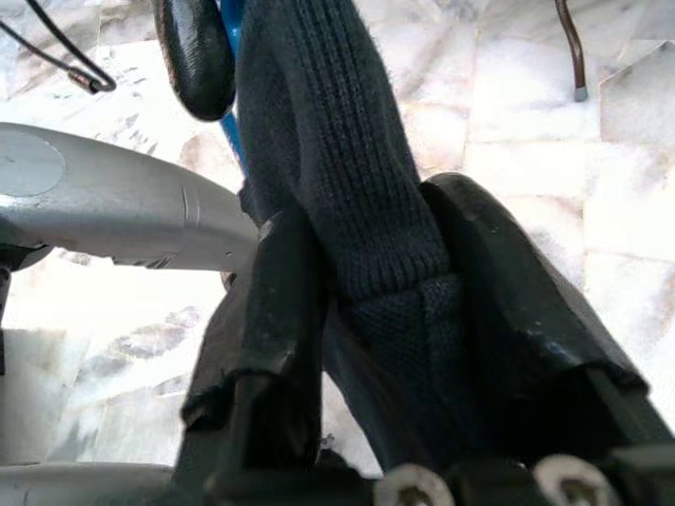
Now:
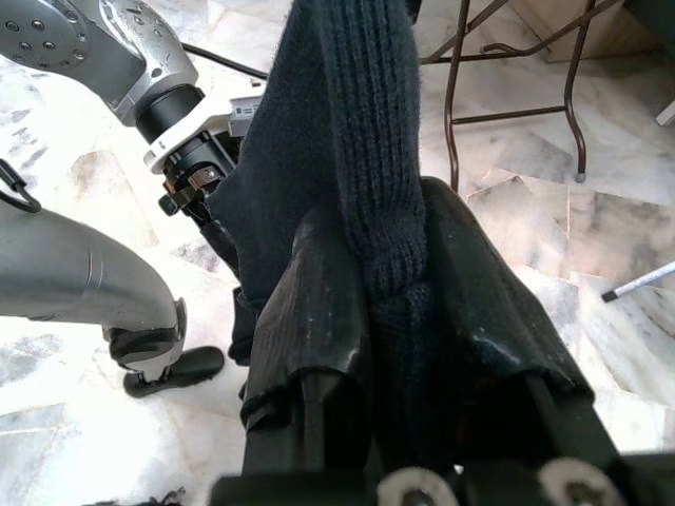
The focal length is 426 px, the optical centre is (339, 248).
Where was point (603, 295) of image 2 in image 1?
out of view
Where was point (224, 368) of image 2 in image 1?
hidden
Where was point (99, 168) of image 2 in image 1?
[202, 149]
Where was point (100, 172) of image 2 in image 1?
[204, 153]
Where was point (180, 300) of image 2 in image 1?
hidden
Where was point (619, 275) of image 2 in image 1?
out of view
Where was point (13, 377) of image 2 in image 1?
[170, 347]
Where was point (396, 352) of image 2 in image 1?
on the gripper
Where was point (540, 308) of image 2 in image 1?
on the gripper
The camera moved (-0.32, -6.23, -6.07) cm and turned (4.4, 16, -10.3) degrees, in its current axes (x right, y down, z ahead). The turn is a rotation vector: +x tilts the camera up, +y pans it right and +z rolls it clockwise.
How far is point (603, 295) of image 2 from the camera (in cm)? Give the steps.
Match in image 1: out of view, so can't triangulate
Estimated depth ≈ 107.0 cm
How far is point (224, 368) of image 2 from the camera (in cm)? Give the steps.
Match in image 1: hidden, so can't triangulate
Estimated depth ≈ 86.7 cm
